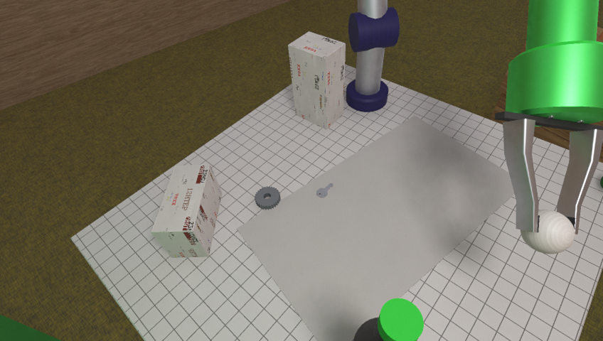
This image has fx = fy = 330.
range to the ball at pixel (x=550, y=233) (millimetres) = 281
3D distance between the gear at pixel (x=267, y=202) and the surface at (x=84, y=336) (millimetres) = 1063
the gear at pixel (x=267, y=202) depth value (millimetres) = 576
